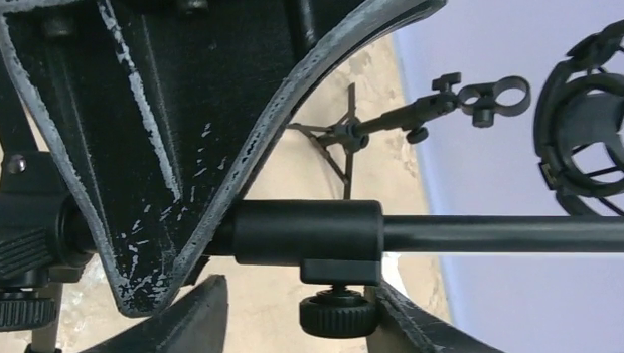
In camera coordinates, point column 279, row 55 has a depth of 10 cm.
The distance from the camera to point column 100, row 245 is 11 cm.
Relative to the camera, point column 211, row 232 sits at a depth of 11 cm.
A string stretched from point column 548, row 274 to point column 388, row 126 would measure 32 cm.
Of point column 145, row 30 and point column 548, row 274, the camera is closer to point column 145, row 30.
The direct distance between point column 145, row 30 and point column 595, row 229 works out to 12 cm.
